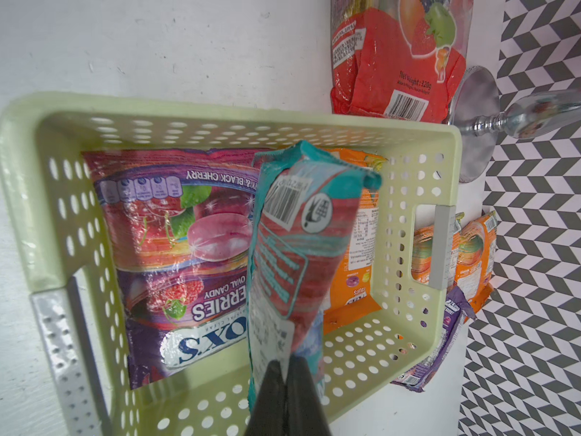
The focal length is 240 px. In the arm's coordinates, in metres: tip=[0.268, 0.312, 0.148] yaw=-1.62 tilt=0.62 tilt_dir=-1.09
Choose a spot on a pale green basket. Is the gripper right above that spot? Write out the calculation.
Pale green basket: at (51, 126)
Where the gripper would land: (205, 282)
Gap right in the image: about -0.069 m
Gap up in the image: about 0.086 m
Image right, in the arm's axes = (cos(yaw), sin(yaw)) = (cos(-1.62), sin(-1.62)) = (-0.049, -0.999)
Image up, in the arm's axes = (-sin(yaw), cos(yaw)) = (0.999, -0.049)
Move = gap right * image right + gap up * image up = -0.069 * (-0.049, -0.999) + 0.086 * (0.999, -0.049) = (0.089, 0.065) m
Goal = tip + move = (0.268, 0.312) + (0.089, 0.065) = (0.357, 0.377) m
Length of the move = sqrt(0.089^2 + 0.065^2) = 0.110 m
Lined up (within 0.02 m)? 0.110 >= 0.02, so no
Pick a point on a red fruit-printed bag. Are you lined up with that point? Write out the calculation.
Red fruit-printed bag: at (397, 41)
Where the gripper would land: (205, 282)
Gap right in the image: about 0.158 m
Gap up in the image: about 0.175 m
Image right, in the arm's axes = (cos(yaw), sin(yaw)) = (cos(-1.62), sin(-1.62)) = (-0.049, -0.999)
Image up, in the arm's axes = (-sin(yaw), cos(yaw)) = (0.999, -0.049)
Move = gap right * image right + gap up * image up = 0.158 * (-0.049, -0.999) + 0.175 * (0.999, -0.049) = (0.167, -0.166) m
Goal = tip + move = (0.268, 0.312) + (0.167, -0.166) = (0.435, 0.146) m
Length of the move = sqrt(0.167^2 + (-0.166)^2) = 0.235 m
Lined up (within 0.02 m)? 0.235 >= 0.02, so no
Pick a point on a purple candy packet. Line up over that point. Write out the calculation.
Purple candy packet: at (414, 379)
Where the gripper would land: (205, 282)
Gap right in the image: about 0.337 m
Gap up in the image: about -0.224 m
Image right, in the arm's axes = (cos(yaw), sin(yaw)) = (cos(-1.62), sin(-1.62)) = (-0.049, -0.999)
Image up, in the arm's axes = (-sin(yaw), cos(yaw)) = (0.999, -0.049)
Move = gap right * image right + gap up * image up = 0.337 * (-0.049, -0.999) + (-0.224) * (0.999, -0.049) = (-0.240, -0.326) m
Goal = tip + move = (0.268, 0.312) + (-0.240, -0.326) = (0.028, -0.014) m
Length of the move = sqrt((-0.240)^2 + (-0.326)^2) = 0.405 m
Lined up to begin with (within 0.02 m)? 0.405 >= 0.02, so no
